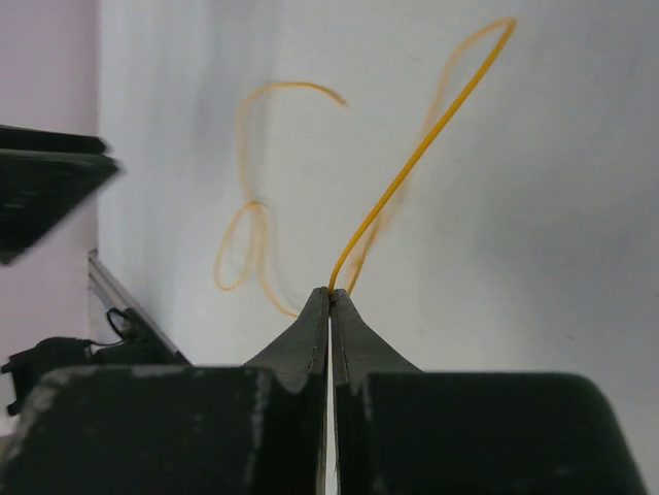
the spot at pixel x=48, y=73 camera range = 611 mm
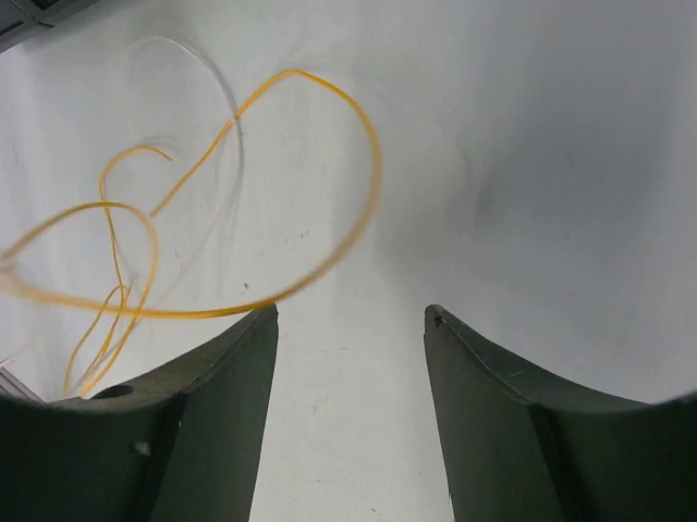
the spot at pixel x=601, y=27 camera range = 127 mm
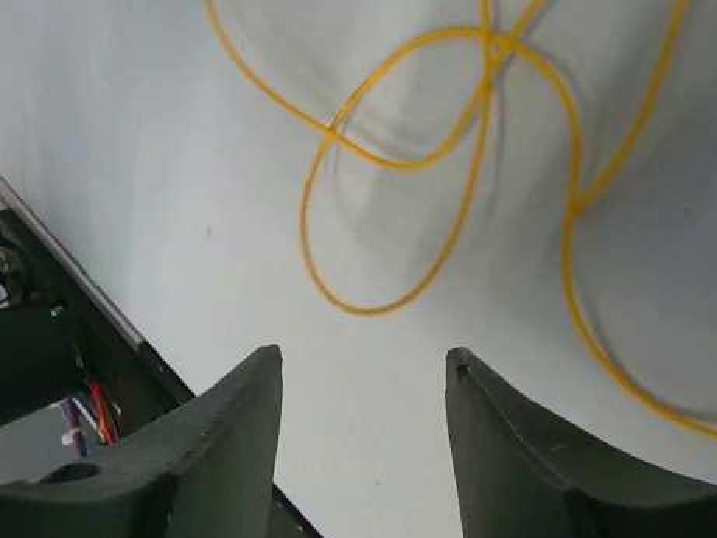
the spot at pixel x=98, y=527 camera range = 48 mm
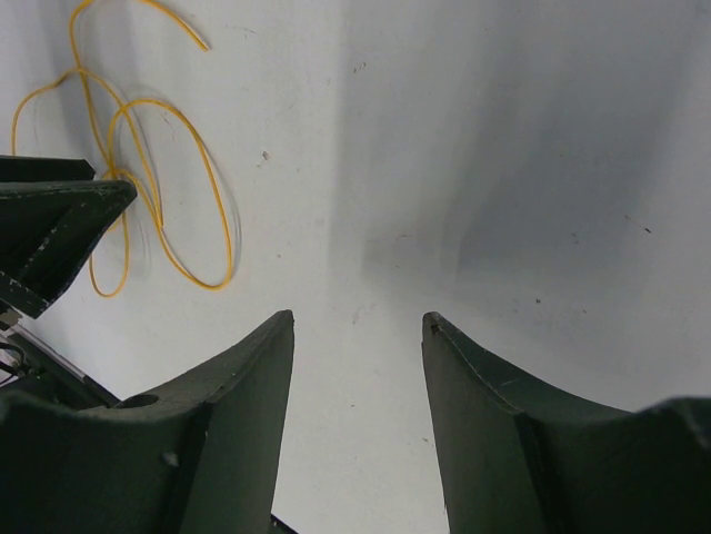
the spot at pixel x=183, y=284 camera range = 262 mm
